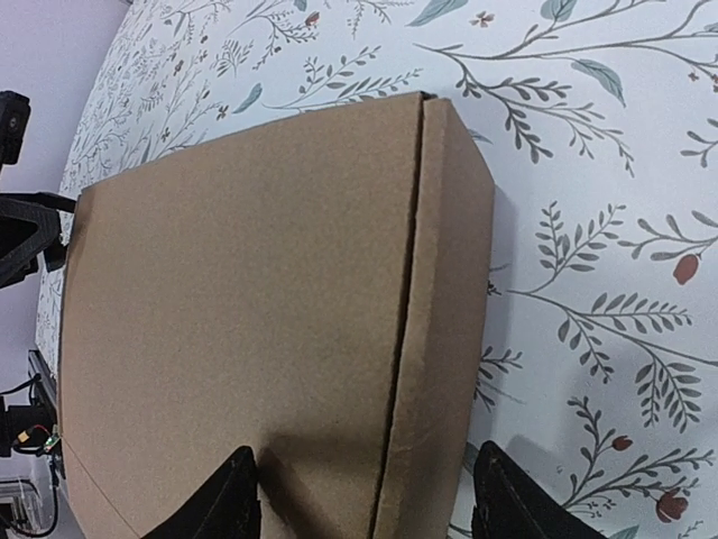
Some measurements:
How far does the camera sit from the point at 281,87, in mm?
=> Around 208 mm.
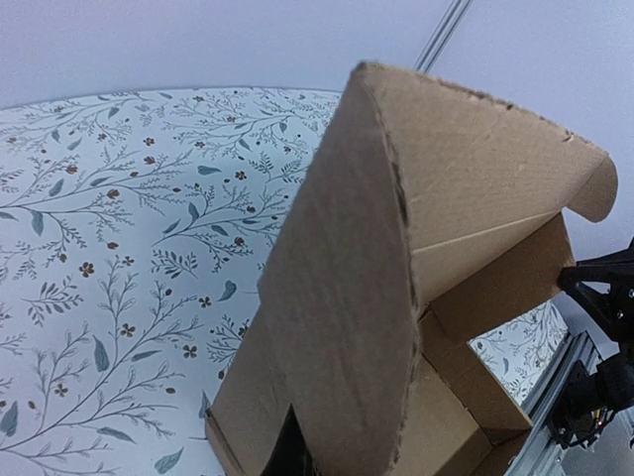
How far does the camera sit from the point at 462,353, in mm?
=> Around 305 mm.
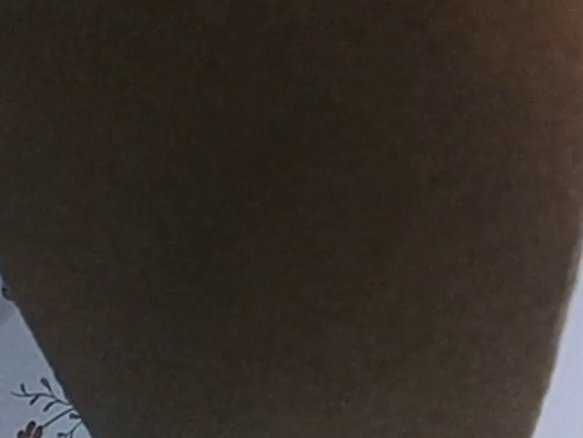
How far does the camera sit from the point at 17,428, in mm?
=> Around 253 mm.
